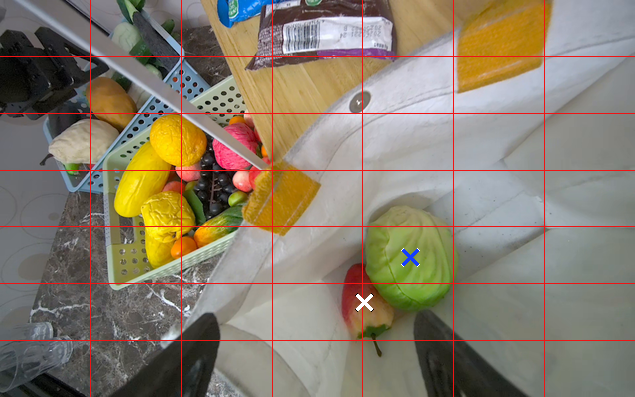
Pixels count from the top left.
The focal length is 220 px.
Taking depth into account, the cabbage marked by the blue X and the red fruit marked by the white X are 7.6 centimeters apart.
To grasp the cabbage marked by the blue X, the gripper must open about 8.7 centimeters.
